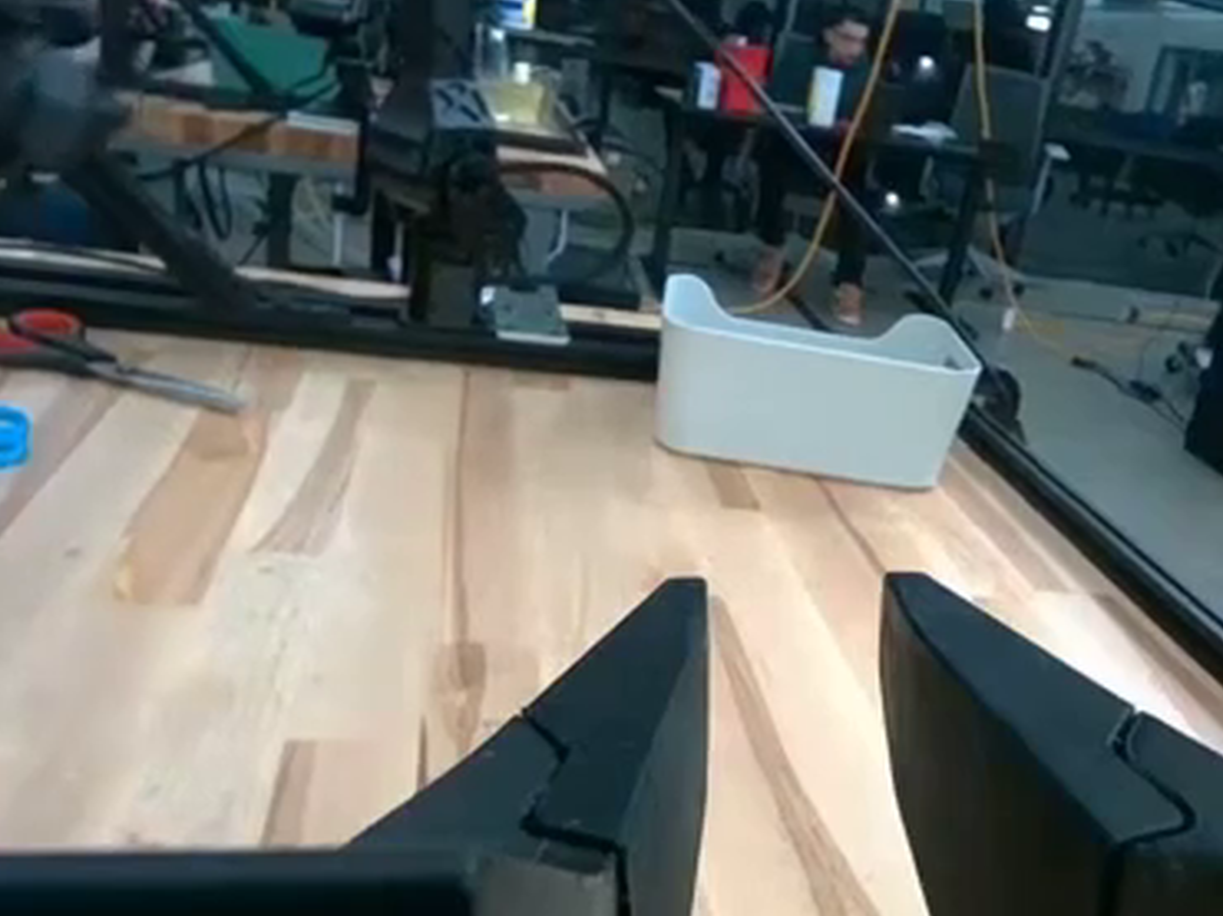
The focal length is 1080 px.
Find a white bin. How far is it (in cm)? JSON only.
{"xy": [814, 391], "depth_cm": 63.4}
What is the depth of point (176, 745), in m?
0.344
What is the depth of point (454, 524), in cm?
52.2
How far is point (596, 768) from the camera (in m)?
0.067
